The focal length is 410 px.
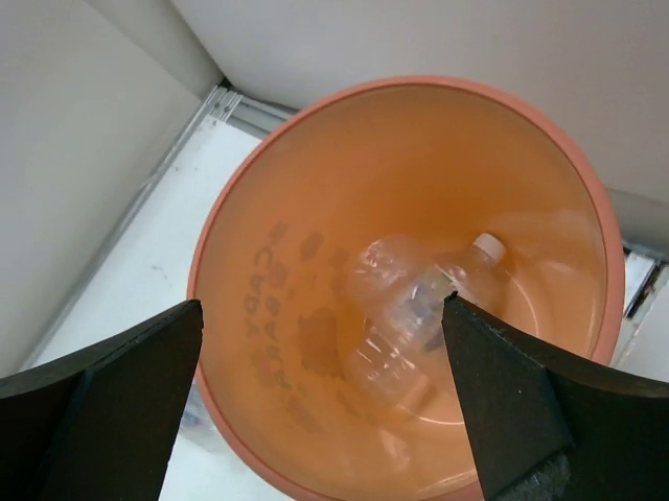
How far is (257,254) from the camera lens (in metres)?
0.31

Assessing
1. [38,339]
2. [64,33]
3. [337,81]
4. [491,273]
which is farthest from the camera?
[38,339]

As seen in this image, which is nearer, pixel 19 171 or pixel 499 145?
pixel 499 145

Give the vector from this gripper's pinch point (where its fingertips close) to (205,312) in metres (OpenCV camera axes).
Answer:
(-0.078, 0.018, 0.112)

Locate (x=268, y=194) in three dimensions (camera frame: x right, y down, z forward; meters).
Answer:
(-0.049, -0.042, 0.297)

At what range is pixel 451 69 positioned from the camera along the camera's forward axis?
1.258 ft

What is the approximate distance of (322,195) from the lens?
12.93 inches

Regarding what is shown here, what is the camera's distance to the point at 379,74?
0.46 m

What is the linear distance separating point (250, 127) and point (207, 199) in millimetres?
137

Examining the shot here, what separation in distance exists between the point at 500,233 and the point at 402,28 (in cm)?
21.0

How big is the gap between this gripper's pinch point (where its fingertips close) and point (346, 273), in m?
0.26

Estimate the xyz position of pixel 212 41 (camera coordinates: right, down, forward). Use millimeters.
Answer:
(-194, -333, 642)

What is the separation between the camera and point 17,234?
0.63m

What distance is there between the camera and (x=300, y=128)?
275 millimetres

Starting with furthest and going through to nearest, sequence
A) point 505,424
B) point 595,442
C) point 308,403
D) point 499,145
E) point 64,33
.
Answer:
point 64,33 → point 308,403 → point 499,145 → point 505,424 → point 595,442

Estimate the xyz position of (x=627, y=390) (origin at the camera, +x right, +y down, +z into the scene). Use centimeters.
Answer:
(4.5, 2.1, 6.4)

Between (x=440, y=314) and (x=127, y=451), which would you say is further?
(x=440, y=314)

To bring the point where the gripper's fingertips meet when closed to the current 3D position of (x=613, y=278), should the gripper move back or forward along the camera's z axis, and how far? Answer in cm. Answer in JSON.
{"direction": "forward", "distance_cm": 2.0}

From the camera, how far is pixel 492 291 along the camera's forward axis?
33.8cm

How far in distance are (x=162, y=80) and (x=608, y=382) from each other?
774 mm

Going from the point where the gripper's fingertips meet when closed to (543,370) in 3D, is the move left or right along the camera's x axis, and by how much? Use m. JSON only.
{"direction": "right", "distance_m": 0.046}

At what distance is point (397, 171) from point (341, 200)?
5.3 centimetres

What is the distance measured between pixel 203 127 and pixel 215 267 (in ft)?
1.69

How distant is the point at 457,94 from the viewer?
237mm

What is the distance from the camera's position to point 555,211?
0.758 feet

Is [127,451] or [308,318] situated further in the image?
[308,318]

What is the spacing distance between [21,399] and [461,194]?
29.1 cm
